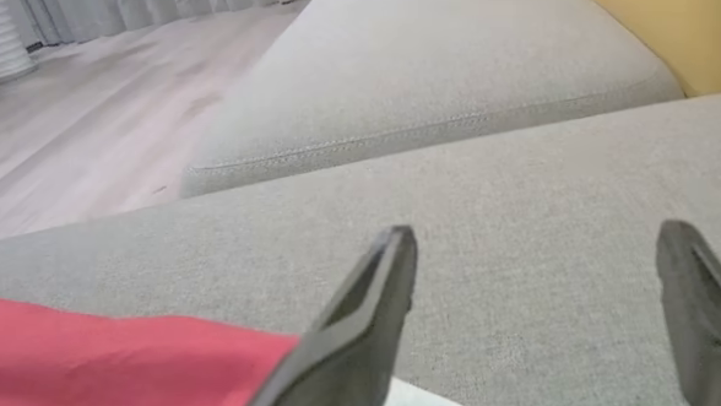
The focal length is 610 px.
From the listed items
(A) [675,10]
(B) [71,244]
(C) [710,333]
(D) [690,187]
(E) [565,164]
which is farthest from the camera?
(A) [675,10]

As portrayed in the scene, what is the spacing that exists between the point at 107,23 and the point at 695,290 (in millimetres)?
4198

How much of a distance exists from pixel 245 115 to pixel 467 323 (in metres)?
0.509

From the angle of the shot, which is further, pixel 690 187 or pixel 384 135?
pixel 384 135

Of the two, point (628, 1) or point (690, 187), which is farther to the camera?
point (628, 1)

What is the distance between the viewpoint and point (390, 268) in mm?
101

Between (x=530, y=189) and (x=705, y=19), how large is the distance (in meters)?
0.366

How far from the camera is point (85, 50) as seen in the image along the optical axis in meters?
3.578

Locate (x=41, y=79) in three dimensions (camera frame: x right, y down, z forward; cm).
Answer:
(-138.5, -55.7, 314.2)

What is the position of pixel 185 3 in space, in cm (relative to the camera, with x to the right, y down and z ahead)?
(-95.6, -113.9, 379.7)

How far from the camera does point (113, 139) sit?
203.5cm

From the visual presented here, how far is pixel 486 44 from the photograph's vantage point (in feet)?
2.280

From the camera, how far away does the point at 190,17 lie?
381.0 centimetres

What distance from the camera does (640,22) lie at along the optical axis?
0.738m

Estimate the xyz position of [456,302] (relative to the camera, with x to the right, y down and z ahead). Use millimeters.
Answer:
(44, 46, 279)

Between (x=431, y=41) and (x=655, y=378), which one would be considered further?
(x=431, y=41)

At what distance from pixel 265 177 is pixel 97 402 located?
1.333 feet

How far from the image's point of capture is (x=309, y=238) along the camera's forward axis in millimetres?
366

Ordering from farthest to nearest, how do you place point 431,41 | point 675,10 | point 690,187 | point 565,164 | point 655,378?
point 431,41
point 675,10
point 565,164
point 690,187
point 655,378

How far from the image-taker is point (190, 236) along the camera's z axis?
419mm

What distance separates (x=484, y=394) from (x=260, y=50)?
2.579 m

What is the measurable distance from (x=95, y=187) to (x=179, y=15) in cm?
239.4

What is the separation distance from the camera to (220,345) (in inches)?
9.82
